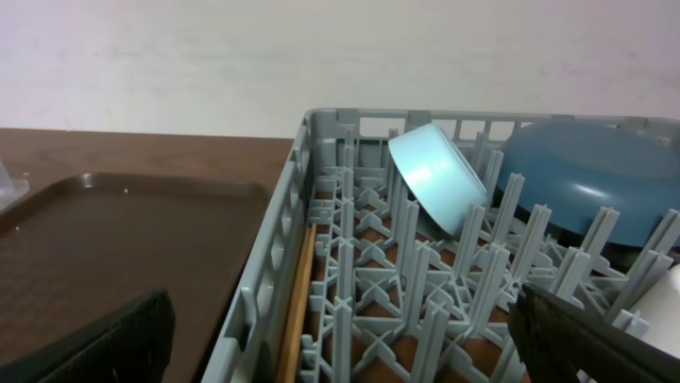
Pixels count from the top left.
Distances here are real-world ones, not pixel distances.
> Please determine how far apart pixel <233, 171> and pixel <250, 220> are.
approx 130 millimetres
> Which has more distance from the camera: pixel <35, 150> or pixel <575, 267>?
Pixel <35, 150> sits farther back.
> camera distance: pixel <656, 128> less than pixel <582, 60>? Reply YES or NO.
YES
